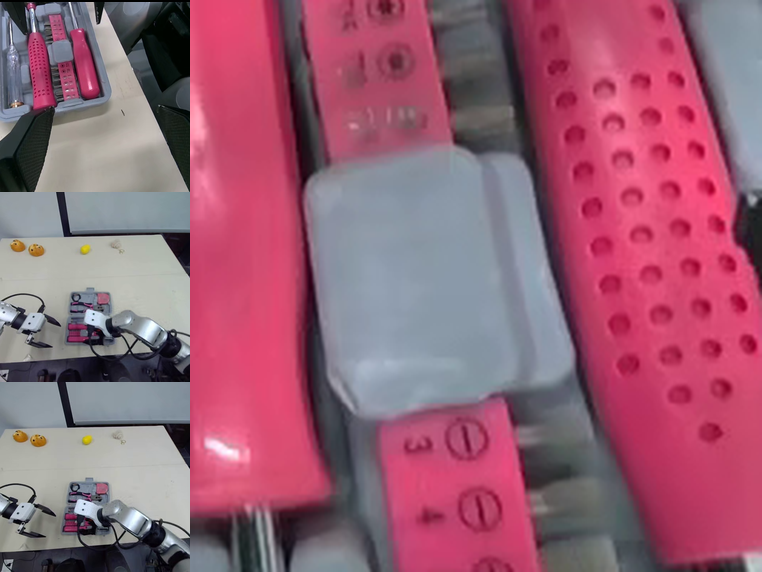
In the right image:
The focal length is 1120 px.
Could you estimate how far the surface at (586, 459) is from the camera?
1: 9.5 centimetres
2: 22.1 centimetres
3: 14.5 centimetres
3

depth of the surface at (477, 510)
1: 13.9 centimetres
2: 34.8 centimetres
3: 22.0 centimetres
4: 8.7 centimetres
1

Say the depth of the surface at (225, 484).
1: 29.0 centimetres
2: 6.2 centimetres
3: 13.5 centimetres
3

